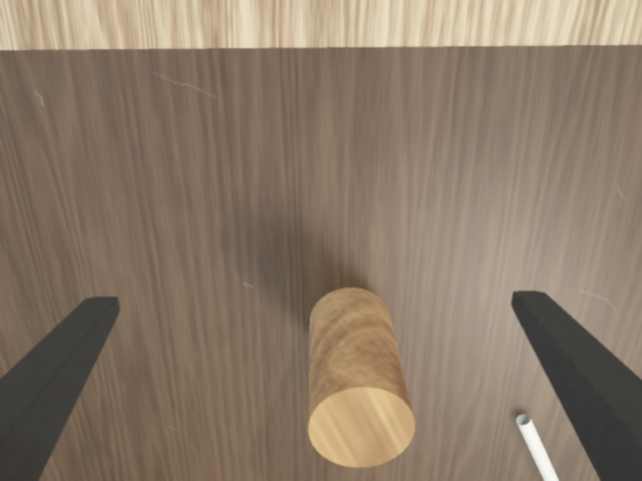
the cylinder seen at (x=356, y=381) distance to camera	0.163 meters
Euclidean the cylinder seen at (x=356, y=381)–point (x=71, y=431)	0.155 meters
point (x=384, y=308) depth value	0.212 meters
point (x=163, y=88)/point (x=71, y=431) farther from lens	point (x=71, y=431)
point (x=281, y=275) z-depth	0.211 meters
camera range to point (x=545, y=99)	0.183 meters
point (x=133, y=195) observed depth	0.196 meters
point (x=28, y=104) z distance from camera	0.181 meters
